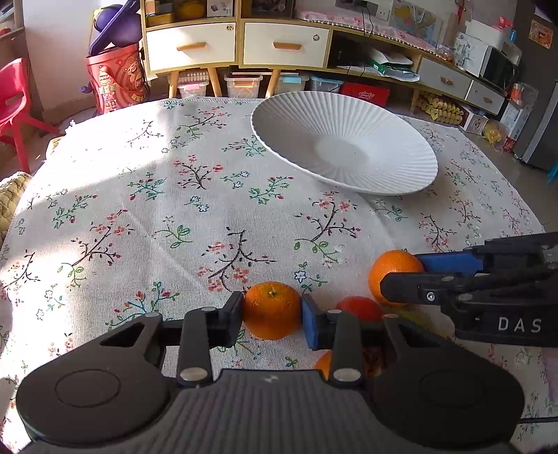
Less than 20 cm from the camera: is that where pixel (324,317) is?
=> yes
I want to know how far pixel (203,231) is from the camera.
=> about 20.0 cm
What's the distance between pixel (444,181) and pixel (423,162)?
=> about 9.1 cm
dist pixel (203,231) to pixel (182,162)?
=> about 10.4 cm
